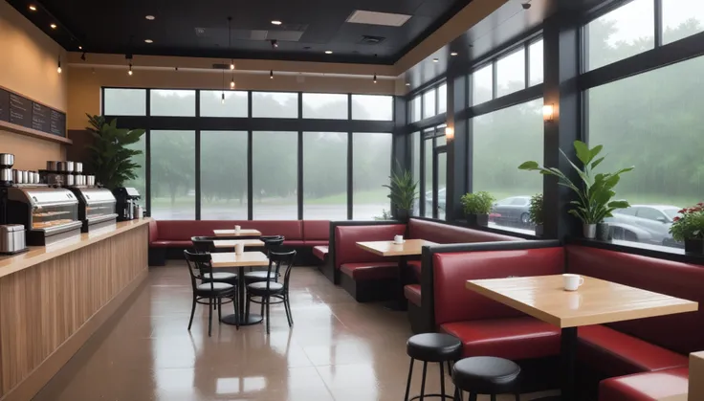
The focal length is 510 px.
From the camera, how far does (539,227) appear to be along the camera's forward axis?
17.4 feet

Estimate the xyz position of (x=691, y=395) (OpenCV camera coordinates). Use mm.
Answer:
(968, 557, 1446)

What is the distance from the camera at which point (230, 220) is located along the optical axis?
9.72 m

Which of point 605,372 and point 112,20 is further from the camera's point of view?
point 112,20

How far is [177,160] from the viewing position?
381 inches

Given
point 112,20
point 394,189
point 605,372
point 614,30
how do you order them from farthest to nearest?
1. point 394,189
2. point 112,20
3. point 614,30
4. point 605,372

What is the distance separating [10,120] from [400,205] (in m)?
5.70

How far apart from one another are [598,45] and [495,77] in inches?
79.4

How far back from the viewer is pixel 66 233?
4.75 m

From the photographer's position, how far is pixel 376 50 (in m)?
8.73

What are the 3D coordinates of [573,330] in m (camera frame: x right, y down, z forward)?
(1.37, 0.81, 3.14)

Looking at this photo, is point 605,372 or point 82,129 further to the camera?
point 82,129

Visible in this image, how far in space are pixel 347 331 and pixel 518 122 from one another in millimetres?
3426

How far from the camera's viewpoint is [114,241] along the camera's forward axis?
19.8 feet

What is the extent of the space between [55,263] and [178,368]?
1283 mm

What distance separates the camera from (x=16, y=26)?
6.69m

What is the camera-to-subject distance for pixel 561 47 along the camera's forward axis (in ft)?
16.6

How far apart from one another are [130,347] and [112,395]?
111 centimetres

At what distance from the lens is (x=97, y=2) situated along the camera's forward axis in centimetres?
626

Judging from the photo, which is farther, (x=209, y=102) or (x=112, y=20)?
(x=209, y=102)

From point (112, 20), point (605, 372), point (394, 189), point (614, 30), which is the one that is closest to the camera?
point (605, 372)

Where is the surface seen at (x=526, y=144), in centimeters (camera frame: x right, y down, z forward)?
(215, -68, 624)

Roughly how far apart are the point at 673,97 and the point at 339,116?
6.65 m
